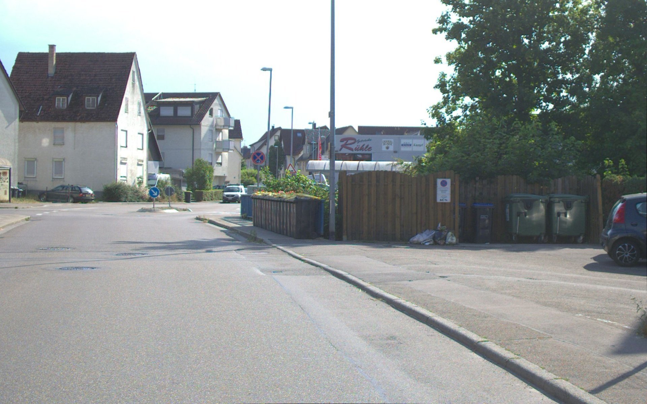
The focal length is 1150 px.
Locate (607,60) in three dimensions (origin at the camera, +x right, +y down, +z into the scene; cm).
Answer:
(965, -461, 3894)

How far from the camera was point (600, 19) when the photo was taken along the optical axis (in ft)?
131

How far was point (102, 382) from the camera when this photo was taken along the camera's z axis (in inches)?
370

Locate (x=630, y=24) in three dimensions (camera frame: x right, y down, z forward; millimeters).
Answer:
(10237, -5693, 38171)

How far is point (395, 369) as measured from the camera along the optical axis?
10.0 m

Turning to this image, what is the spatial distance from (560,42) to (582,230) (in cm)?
1233

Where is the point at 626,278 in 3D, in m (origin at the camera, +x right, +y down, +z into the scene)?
(5.42, 1.43, 20.50)

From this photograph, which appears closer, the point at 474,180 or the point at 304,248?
the point at 304,248

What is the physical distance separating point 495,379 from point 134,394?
296cm

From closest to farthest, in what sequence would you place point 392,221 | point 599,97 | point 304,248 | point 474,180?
point 304,248 < point 392,221 < point 474,180 < point 599,97

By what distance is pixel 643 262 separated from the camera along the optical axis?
75.8 feet

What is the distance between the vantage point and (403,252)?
24.9m

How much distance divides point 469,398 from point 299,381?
1463 mm

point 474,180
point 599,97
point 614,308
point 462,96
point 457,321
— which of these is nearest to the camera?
point 457,321

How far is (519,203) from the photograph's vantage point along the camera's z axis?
31.2 metres

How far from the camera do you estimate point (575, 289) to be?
16894 mm

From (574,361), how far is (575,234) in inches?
835

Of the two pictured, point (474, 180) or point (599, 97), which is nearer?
point (474, 180)

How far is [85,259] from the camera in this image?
75.7 ft

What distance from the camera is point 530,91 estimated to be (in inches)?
1543

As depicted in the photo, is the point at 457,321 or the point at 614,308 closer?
the point at 457,321

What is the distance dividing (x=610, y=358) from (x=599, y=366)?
0.39m

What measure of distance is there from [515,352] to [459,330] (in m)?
1.60
